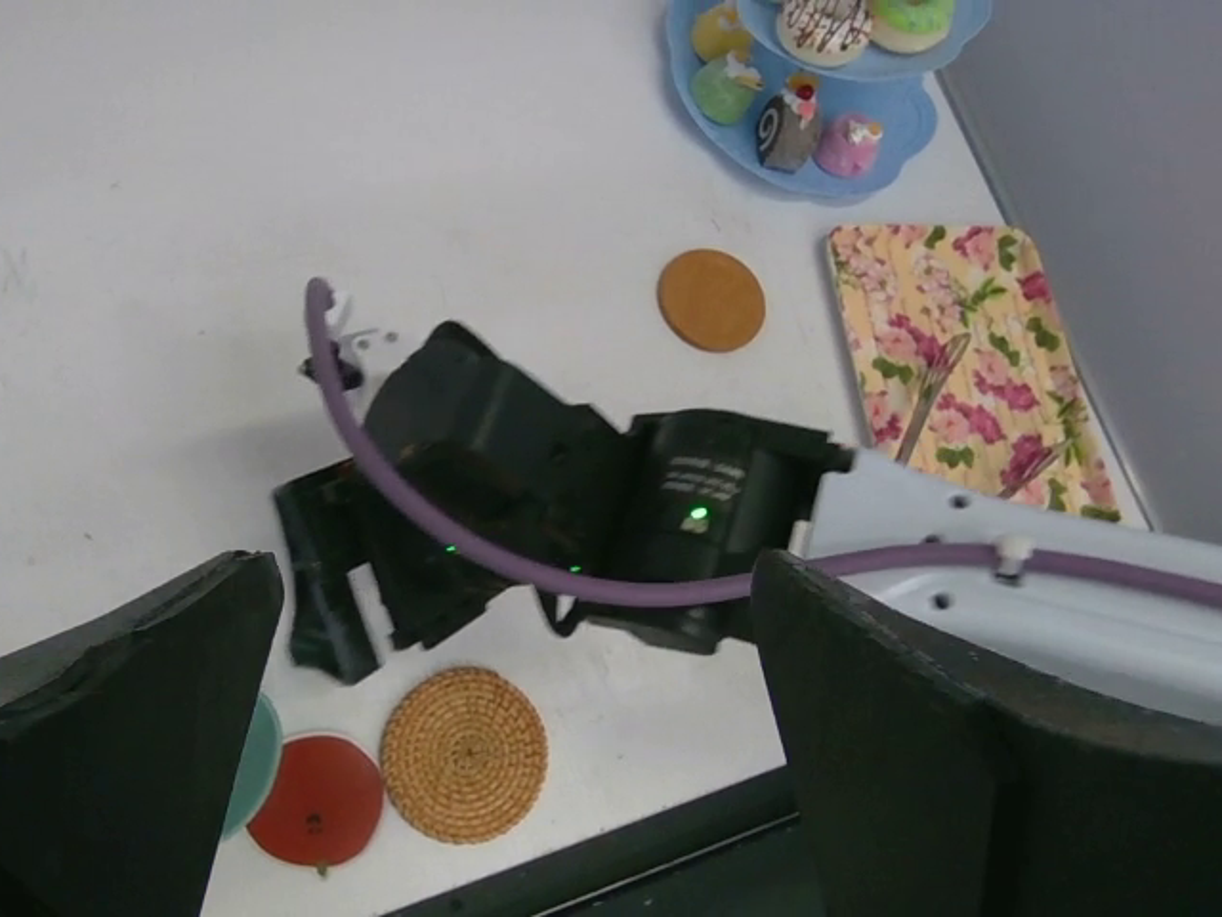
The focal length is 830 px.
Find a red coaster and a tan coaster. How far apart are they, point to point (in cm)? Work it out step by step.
Red coaster: at (312, 826), depth ≈ 50.5 cm
Tan coaster: at (463, 734), depth ≈ 53.4 cm
Gap across the image ≈ 10.2 cm
Depth gap = 53.4 - 50.5 = 2.9 cm
Distance = sqrt(gap across the image^2 + depth gap^2) = sqrt(10.2^2 + 2.9^2) = 10.6 cm
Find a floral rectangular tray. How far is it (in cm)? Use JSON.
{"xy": [953, 325], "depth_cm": 70.9}
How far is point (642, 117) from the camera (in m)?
0.710
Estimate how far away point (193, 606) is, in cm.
11.4
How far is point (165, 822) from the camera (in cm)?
10.5
